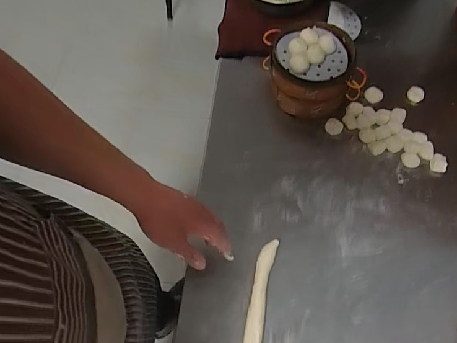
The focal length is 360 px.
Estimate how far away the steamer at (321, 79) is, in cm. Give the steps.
Edge pixels: (266, 69), (363, 69)
Physical size ~ 20.5 cm
Size in the image = 363 - 266 = 97 px
Distance = focal length * physical size / size in the image = 360 * 20.5 / 97 = 76.1 cm
